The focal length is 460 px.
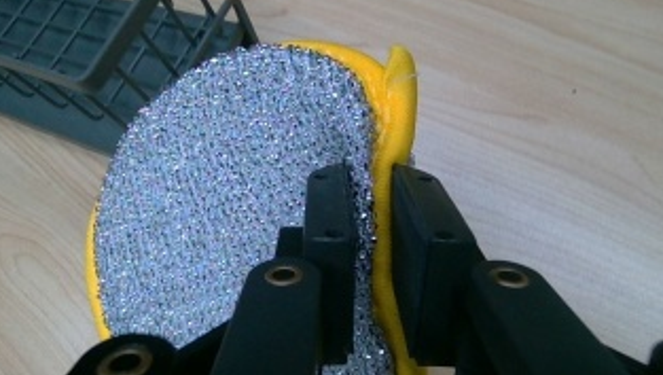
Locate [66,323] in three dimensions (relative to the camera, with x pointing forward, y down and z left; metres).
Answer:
(0.254, 0.075, 0.147)

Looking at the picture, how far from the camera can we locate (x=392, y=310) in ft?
0.30

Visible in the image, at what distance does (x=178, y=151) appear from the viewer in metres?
0.12

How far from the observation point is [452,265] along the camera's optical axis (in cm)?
7.5

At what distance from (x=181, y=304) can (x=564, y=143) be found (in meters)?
0.21

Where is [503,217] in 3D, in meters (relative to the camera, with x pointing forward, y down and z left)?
(0.228, 0.015, -0.085)

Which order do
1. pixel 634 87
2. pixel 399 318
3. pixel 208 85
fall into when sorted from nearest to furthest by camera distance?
pixel 399 318
pixel 208 85
pixel 634 87

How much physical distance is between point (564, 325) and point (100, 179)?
287mm

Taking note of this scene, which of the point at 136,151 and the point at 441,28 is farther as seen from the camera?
the point at 441,28

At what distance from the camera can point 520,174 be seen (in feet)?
0.77

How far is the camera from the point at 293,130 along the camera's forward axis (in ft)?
0.35

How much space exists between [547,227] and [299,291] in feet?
0.62

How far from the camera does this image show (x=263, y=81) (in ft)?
0.38

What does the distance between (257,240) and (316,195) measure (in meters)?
0.02

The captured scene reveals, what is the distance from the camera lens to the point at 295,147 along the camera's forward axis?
10.7 centimetres

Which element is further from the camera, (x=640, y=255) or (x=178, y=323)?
(x=640, y=255)

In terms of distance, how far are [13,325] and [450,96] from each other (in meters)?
0.28

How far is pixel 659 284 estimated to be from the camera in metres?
0.20

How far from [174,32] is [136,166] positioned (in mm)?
178

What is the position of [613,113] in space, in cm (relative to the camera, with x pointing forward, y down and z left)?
(23.8, -3.9, -14.7)

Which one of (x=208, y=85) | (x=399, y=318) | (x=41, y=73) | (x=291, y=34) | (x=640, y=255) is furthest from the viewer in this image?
(x=291, y=34)

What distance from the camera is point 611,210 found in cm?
21.9

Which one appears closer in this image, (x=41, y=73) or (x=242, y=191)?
(x=242, y=191)
